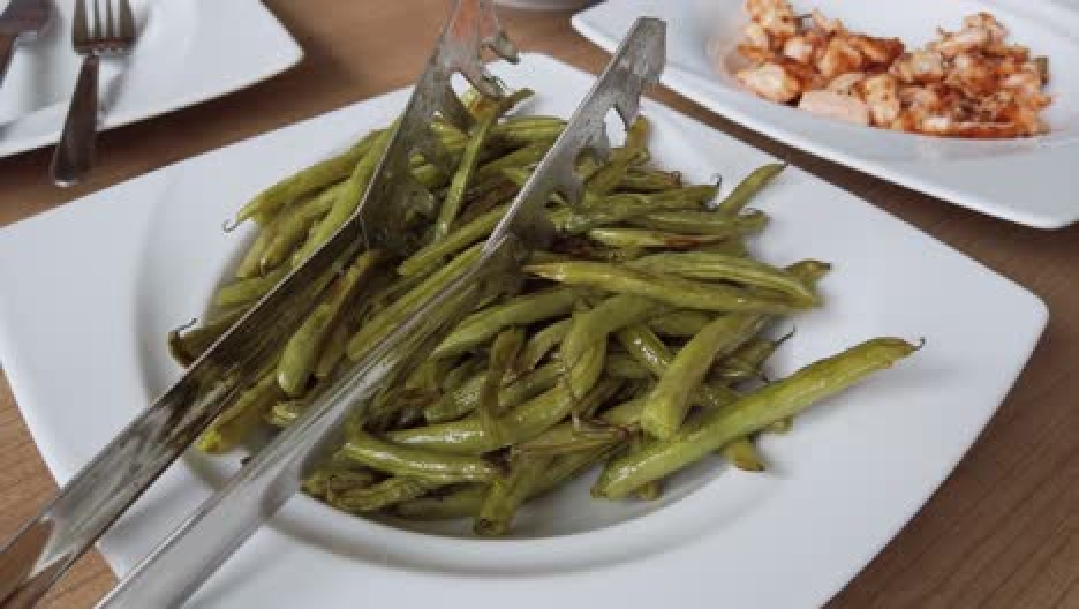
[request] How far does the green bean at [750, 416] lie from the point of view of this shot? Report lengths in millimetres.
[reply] The green bean at [750, 416] lies at roughly 446 mm from the camera.
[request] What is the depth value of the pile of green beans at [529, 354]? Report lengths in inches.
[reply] The camera is separated from the pile of green beans at [529, 354] by 18.5 in.
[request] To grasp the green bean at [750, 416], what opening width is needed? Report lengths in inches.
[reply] In reality, the green bean at [750, 416] is 0.4 in wide.
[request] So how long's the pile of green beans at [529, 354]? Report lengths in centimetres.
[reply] The estimate for the length of the pile of green beans at [529, 354] is 23.2 cm.
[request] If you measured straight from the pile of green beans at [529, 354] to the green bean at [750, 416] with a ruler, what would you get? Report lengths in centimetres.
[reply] The straight-line distance between the pile of green beans at [529, 354] and the green bean at [750, 416] is 7.2 cm.
